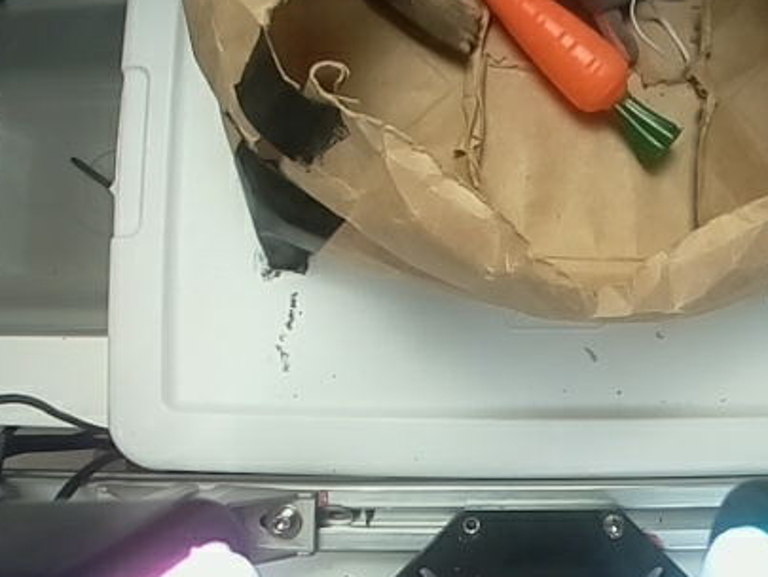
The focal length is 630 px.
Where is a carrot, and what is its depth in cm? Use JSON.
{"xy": [548, 37], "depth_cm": 26.9}
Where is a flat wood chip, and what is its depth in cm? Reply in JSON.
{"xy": [414, 2], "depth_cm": 27.1}
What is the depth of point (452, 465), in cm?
27.7
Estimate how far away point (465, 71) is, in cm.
28.6
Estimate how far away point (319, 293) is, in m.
0.28
